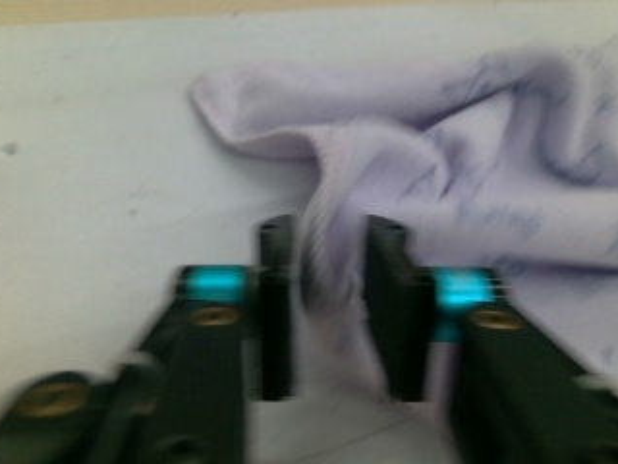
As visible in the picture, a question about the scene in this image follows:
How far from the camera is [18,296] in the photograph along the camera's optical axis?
4.78 inches

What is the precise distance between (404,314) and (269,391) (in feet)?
0.098

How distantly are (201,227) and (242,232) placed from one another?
0.015 m

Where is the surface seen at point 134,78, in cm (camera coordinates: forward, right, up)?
(19.2, -8.3, 7.3)

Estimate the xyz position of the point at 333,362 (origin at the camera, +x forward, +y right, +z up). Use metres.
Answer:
(0.110, 0.006, -0.034)

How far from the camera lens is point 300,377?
0.404ft

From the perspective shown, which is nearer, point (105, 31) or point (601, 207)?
point (601, 207)

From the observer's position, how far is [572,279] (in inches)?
5.90

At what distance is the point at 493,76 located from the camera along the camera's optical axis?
19.4 cm

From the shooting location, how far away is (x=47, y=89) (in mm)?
177

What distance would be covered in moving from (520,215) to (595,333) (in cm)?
4.4

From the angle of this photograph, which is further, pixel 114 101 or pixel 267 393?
pixel 114 101

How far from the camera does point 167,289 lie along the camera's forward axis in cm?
13.2

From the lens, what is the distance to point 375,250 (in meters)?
0.095

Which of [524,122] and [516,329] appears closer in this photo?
[516,329]

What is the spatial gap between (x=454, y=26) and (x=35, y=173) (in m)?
0.265

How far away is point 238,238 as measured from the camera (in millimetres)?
149

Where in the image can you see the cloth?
(505, 174)
